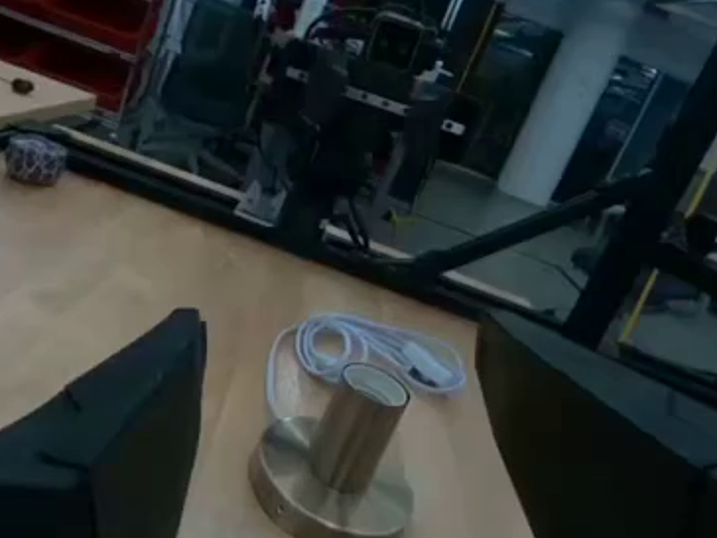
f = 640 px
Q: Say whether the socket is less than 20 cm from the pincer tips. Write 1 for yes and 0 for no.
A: 0
